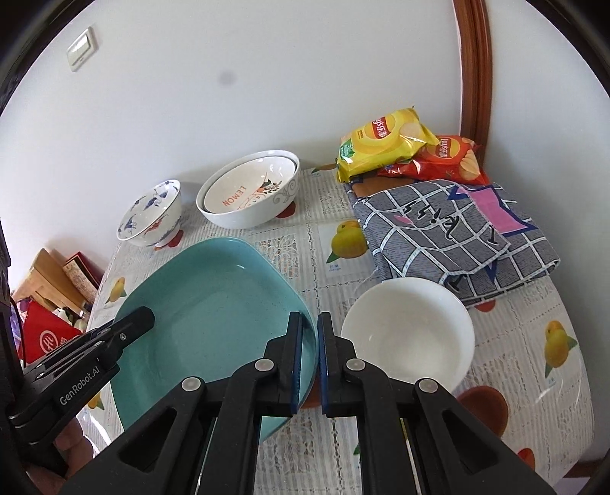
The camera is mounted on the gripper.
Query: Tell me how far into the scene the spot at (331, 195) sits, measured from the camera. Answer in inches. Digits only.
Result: 15.9
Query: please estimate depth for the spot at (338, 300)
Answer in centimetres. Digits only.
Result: 27.9
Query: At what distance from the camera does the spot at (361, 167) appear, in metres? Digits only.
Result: 0.365
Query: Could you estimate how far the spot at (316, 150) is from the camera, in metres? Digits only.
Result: 0.471
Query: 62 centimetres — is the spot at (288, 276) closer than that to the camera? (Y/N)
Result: Y.
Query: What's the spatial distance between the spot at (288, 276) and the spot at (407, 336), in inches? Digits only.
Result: 6.7
